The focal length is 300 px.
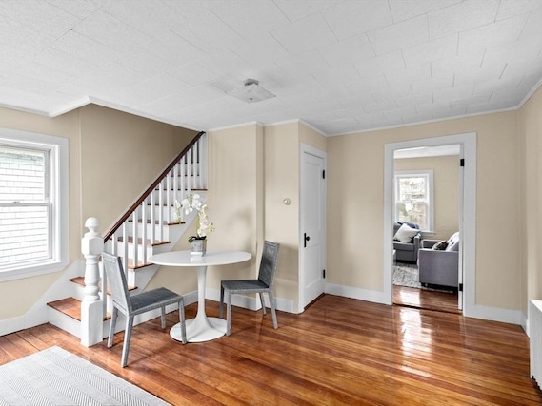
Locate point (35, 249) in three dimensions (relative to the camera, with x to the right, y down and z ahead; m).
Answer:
(-2.67, 0.53, 3.44)

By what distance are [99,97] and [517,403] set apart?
415 centimetres

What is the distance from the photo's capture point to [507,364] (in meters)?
2.56

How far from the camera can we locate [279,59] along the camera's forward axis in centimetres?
214

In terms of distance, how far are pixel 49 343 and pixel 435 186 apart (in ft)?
24.9

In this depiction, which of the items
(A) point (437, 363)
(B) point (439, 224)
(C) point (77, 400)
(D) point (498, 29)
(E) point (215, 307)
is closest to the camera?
(D) point (498, 29)

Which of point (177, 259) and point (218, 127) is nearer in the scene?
point (177, 259)

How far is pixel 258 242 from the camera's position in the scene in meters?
3.89

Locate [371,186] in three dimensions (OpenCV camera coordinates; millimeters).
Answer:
(1416, -228, 4273)

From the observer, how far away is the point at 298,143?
12.3 ft

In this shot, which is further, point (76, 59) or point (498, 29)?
point (76, 59)

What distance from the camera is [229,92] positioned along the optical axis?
252cm

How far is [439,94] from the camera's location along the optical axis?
9.51ft

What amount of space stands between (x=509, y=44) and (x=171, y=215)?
378cm

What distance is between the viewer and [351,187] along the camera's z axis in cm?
443

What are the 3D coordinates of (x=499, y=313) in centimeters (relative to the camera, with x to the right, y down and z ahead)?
(262, 126, 349)

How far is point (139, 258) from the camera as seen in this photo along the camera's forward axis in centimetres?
372

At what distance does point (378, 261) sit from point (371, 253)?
0.47ft

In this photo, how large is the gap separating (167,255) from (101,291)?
0.75 m

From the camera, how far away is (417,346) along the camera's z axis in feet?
9.48

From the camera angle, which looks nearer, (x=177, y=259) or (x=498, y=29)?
(x=498, y=29)

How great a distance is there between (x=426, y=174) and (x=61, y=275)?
290 inches

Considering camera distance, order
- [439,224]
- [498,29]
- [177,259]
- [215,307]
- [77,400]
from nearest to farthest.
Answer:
[498,29], [77,400], [177,259], [215,307], [439,224]
